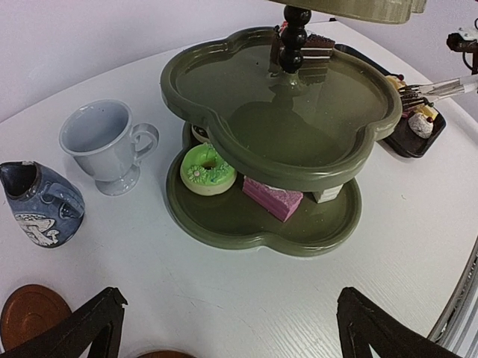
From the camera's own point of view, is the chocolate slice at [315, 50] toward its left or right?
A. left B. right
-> B
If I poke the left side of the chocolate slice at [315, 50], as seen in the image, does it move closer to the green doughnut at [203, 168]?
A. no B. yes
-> A
